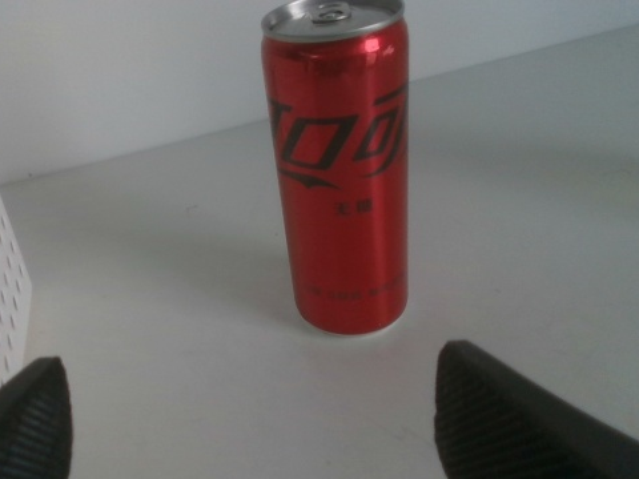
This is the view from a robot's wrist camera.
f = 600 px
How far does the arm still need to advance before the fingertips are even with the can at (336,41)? About 114 mm, forward only.
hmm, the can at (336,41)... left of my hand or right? Right.
